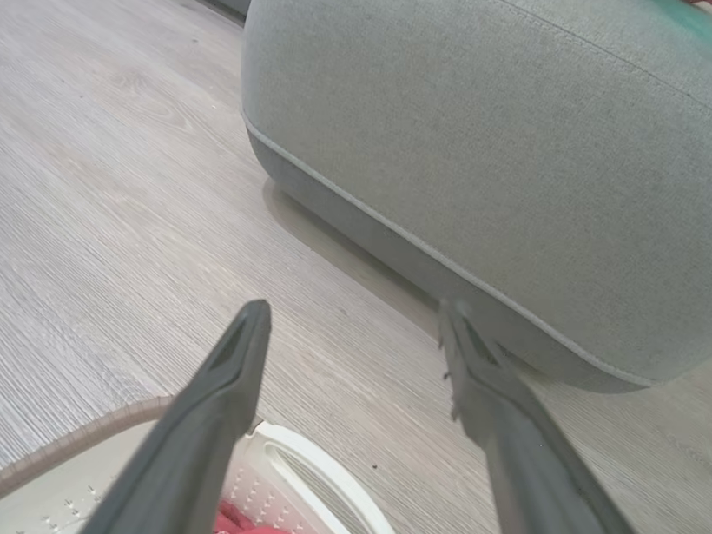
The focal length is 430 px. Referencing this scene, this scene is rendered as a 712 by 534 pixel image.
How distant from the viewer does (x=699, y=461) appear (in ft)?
1.685

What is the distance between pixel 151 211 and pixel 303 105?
0.821ft

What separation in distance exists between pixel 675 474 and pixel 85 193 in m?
0.810

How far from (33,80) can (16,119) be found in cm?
11.5

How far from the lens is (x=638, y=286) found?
353mm

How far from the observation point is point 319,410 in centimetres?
43.4

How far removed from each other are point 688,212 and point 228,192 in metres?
0.535

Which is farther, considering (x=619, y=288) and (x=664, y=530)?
(x=664, y=530)

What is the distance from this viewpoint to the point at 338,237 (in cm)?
60.8

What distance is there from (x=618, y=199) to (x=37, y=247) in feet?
1.906

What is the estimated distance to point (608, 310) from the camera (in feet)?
1.242

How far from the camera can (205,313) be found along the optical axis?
1.556 feet

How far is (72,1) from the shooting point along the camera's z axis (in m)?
0.882

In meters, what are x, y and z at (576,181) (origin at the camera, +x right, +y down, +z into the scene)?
(0.180, -0.071, 0.341)

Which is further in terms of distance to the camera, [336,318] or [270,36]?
[336,318]

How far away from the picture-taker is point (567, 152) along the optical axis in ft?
1.101

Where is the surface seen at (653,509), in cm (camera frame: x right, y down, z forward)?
(33.0, 27.0, 45.4)

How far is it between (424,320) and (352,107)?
0.278m

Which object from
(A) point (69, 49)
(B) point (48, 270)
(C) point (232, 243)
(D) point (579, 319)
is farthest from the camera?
(A) point (69, 49)

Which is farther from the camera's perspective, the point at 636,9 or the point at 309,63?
the point at 309,63

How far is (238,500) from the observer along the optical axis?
0.302 meters

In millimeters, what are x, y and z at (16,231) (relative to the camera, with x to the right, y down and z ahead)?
(-383, -40, 476)

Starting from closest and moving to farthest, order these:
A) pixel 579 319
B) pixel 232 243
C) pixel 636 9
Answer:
pixel 636 9 → pixel 579 319 → pixel 232 243
